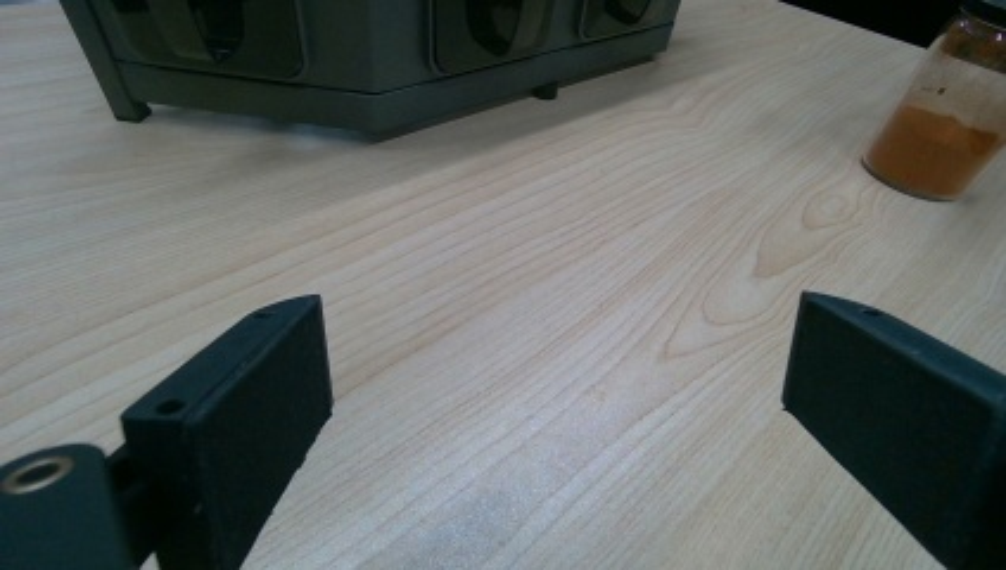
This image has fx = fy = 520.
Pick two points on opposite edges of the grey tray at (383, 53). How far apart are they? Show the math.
Actual size ≈ 32.2 cm
Edge pixels: (91, 68), (618, 68)
Size in the image = 618 - 91 = 527 px
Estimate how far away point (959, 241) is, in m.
0.263
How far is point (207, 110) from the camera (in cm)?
25.9
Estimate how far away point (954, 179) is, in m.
0.276
